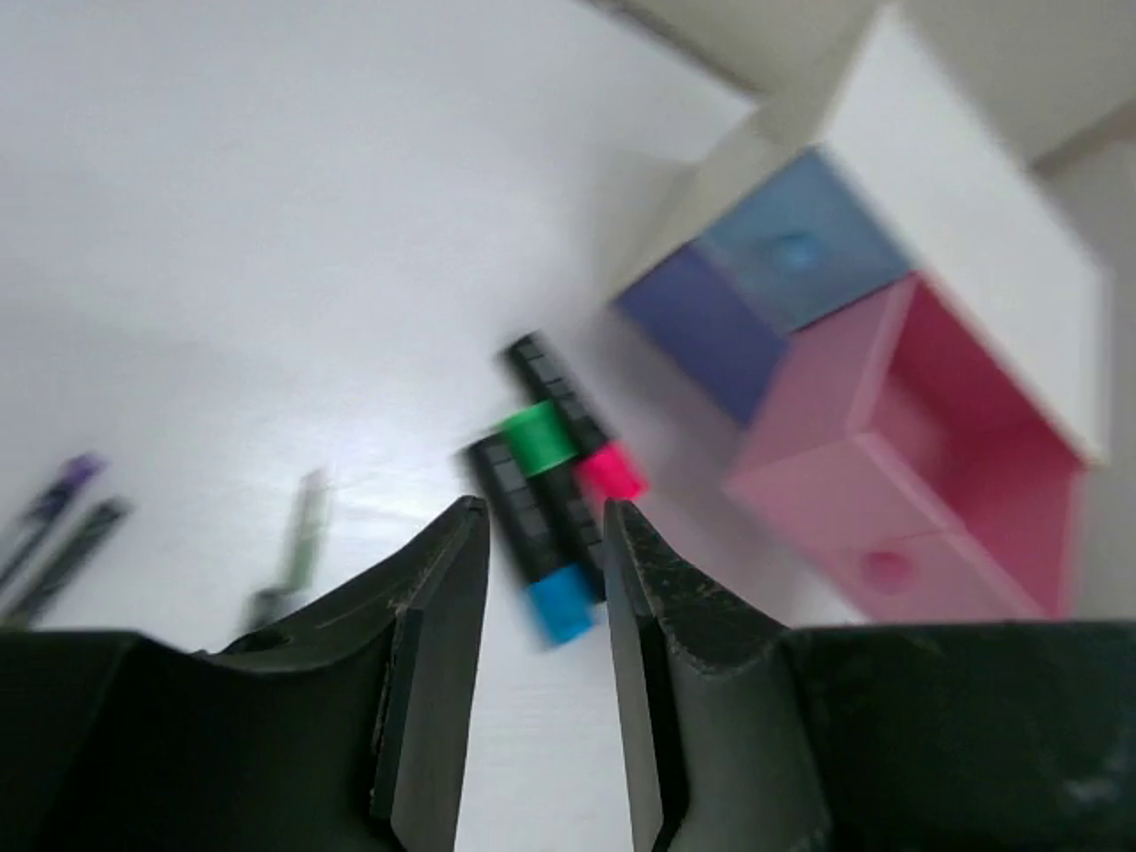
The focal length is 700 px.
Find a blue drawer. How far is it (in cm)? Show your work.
Position in the image: (799, 244)
Endpoints: (753, 192), (844, 304)
Size in the image = √((844 − 753)² + (304 − 192)²) = 144 px
Physical size ≈ 7.2 cm
Depth = focal length × physical size / size in the image = 700 × 7.2 / 144 = 35.0 cm
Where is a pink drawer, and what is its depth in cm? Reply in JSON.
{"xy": [909, 380], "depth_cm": 40.2}
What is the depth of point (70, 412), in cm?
25.7
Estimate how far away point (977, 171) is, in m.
0.384
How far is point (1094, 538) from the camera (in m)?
0.622
